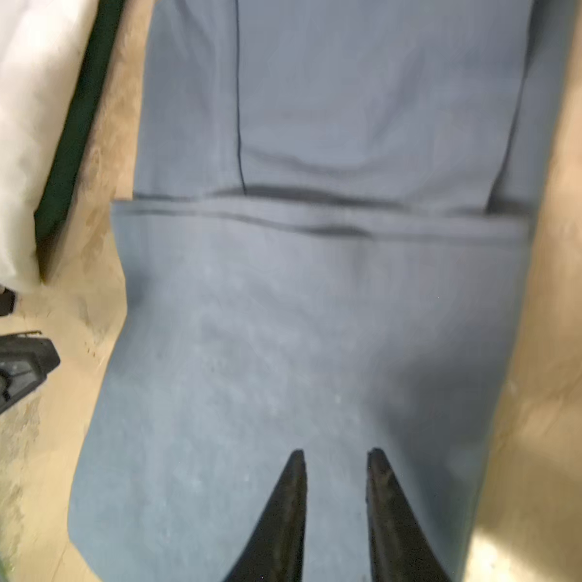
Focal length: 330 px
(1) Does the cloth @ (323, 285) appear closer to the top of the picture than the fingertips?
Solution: yes
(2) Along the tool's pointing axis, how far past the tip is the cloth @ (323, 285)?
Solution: 0.049 meters
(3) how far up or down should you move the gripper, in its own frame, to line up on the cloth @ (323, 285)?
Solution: 0.032 meters up
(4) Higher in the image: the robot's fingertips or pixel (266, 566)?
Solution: the robot's fingertips
